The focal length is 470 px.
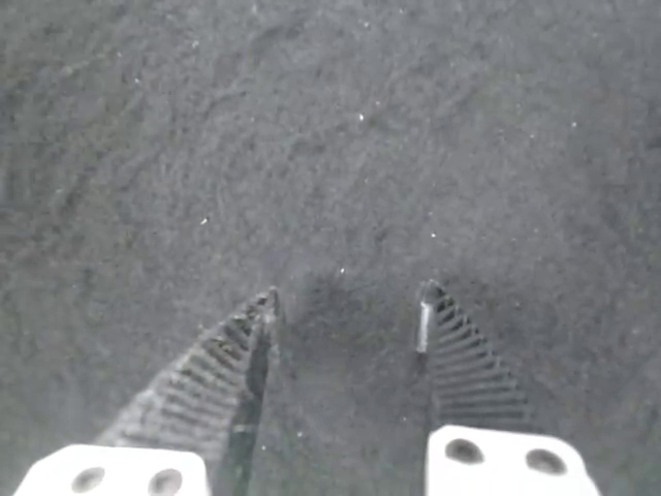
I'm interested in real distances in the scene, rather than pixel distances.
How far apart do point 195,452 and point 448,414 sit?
0.045 metres

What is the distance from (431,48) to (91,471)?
12.0cm

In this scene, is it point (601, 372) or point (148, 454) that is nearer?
point (148, 454)

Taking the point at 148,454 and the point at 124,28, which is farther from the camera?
the point at 124,28

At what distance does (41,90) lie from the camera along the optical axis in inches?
5.00

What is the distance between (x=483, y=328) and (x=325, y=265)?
4.8cm

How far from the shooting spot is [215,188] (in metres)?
0.129

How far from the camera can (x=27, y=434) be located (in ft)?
0.447

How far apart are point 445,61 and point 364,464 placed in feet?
0.375

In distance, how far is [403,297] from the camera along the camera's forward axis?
0.430 ft

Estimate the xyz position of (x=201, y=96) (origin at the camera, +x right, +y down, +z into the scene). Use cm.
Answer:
(-3.3, -3.9, 12.7)

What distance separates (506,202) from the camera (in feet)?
0.421

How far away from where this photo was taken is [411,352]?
132 millimetres

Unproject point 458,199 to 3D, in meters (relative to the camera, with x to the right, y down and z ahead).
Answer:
(0.036, -0.011, 0.129)

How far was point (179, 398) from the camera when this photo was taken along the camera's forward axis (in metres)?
0.089

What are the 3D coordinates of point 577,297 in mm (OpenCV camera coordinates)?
(70, 16, 131)

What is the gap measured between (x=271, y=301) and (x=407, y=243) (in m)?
0.041

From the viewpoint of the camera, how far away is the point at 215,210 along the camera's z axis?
0.129 metres

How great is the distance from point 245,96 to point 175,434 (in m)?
0.085

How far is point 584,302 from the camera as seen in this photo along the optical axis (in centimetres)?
13.1

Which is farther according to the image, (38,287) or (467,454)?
(38,287)
